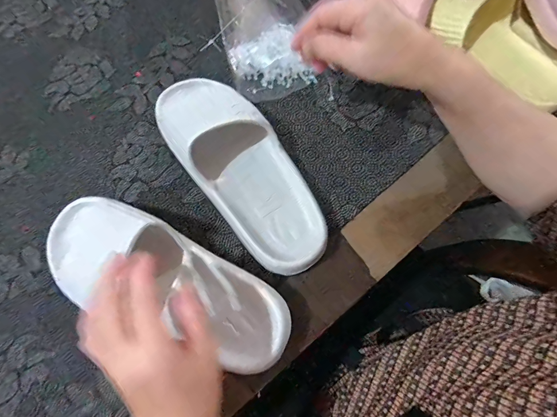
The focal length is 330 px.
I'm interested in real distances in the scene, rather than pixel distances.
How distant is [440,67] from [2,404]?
1.642ft

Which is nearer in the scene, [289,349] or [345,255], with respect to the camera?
[289,349]

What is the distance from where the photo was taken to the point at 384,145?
1.304 feet

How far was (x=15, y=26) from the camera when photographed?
0.453 metres

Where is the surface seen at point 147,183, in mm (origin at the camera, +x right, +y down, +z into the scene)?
(-157, -30, 378)

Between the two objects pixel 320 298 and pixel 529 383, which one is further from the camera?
pixel 320 298

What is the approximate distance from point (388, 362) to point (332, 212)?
170mm

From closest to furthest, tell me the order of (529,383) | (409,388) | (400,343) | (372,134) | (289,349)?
1. (529,383)
2. (409,388)
3. (289,349)
4. (400,343)
5. (372,134)

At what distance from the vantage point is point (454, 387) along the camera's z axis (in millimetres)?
256

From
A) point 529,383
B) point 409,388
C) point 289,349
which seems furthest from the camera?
point 289,349

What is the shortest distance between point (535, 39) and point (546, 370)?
1.284ft

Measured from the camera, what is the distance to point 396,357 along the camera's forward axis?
35.3 centimetres

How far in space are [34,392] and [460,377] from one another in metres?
0.387

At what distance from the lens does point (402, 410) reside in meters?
0.280

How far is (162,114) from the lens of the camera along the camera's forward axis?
38.1 cm

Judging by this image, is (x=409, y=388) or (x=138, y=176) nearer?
(x=409, y=388)

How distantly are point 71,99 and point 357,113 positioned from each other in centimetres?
37.4

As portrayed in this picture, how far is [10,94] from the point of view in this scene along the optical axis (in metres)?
0.417

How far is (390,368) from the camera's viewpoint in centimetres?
35.0

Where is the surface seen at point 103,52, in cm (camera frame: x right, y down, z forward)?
(-24.9, -22.1, 44.6)

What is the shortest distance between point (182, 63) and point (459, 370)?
0.456m

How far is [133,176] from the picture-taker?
382mm

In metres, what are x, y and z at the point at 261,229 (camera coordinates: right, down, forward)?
(-0.019, 0.022, 0.338)
